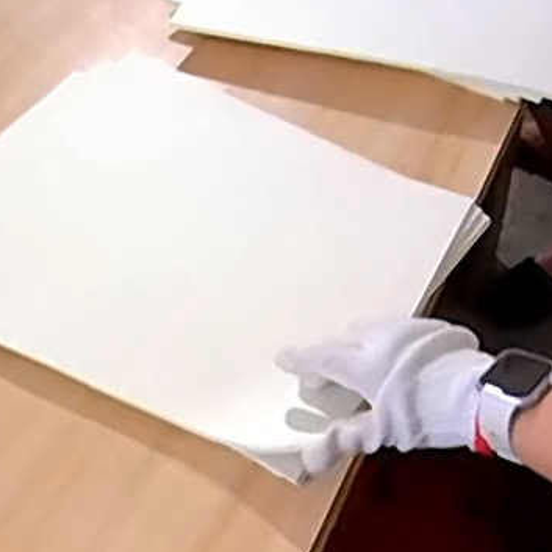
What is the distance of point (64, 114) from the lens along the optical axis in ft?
2.735

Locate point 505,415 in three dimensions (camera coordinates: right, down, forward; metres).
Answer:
(0.131, 0.079, 0.512)

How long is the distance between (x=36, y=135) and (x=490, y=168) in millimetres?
419

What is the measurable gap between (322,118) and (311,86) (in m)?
0.055

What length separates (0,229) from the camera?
0.749 m

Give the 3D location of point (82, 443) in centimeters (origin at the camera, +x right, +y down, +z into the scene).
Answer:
(-13.2, 11.3, 63.2)

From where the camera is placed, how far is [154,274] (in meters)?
0.720

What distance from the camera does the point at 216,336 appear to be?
67.9cm

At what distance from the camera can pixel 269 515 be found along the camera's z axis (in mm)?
595

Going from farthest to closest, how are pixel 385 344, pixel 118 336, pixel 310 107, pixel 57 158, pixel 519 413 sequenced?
1. pixel 310 107
2. pixel 57 158
3. pixel 118 336
4. pixel 385 344
5. pixel 519 413

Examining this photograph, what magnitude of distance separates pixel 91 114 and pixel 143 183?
0.111m

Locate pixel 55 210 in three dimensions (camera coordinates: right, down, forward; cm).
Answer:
(-18.4, -5.6, 75.6)

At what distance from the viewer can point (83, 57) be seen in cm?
99.8

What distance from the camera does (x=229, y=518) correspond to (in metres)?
0.594

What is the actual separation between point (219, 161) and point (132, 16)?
0.347 meters

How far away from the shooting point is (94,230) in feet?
2.432

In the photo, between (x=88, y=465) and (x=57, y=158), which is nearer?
(x=88, y=465)

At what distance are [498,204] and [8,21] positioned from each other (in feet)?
3.614

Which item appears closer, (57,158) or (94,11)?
(57,158)

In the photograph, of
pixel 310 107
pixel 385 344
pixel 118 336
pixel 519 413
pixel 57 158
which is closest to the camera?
pixel 519 413

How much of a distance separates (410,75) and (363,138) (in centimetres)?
8.6

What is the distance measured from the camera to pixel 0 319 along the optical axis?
2.284ft
